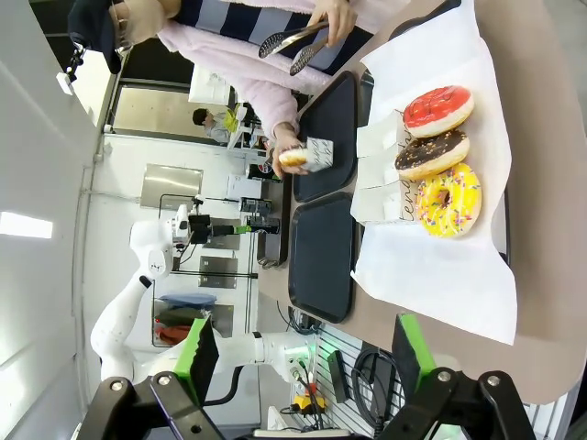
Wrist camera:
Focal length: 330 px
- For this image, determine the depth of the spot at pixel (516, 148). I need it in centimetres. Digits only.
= 31.1
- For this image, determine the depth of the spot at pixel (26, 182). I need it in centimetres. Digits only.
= 208.2
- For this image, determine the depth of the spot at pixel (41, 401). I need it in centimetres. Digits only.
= 217.6
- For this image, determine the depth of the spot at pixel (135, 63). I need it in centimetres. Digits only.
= 312.8
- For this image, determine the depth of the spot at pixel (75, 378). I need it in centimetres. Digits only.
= 292.3
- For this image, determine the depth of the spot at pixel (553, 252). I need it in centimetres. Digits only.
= 26.3
